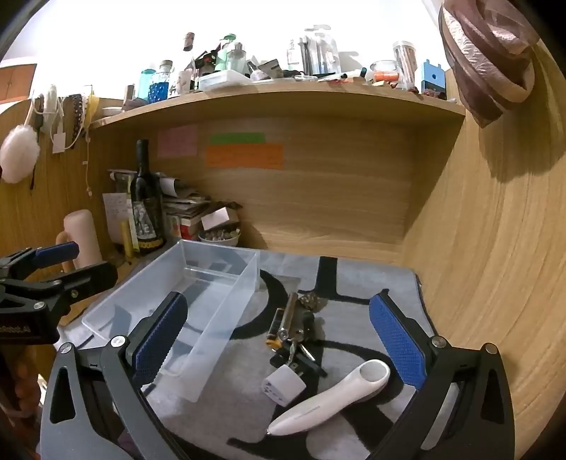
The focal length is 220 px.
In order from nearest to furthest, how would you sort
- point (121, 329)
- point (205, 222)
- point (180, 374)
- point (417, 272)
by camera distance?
point (180, 374), point (121, 329), point (417, 272), point (205, 222)

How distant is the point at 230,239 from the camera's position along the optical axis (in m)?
0.511

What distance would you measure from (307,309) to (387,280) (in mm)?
189

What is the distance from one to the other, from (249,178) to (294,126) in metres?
0.170

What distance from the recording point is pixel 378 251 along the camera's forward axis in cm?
52.6

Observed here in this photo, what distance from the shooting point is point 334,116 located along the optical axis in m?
0.425

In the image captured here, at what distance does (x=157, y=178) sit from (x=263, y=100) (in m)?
0.293

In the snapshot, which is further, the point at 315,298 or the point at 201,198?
the point at 201,198

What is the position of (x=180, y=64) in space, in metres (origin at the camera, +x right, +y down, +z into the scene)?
(-0.275, -0.484, 0.430)

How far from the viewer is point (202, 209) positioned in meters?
0.529

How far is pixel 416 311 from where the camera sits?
1.033ft

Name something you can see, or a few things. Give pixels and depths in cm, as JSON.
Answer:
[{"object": "silver metal tube", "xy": [290, 311], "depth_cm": 31.3}, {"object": "black-and-yellow battery", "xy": [274, 329], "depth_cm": 29.3}, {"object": "bin", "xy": [198, 304], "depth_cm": 34.2}]

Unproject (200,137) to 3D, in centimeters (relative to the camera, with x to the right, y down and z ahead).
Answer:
(-20.7, -26.5, 52.3)

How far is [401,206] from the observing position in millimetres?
472

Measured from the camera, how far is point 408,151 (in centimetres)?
42.2

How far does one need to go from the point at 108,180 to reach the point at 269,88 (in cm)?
50.3

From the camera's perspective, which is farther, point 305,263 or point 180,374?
point 305,263

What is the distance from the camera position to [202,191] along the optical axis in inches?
22.70
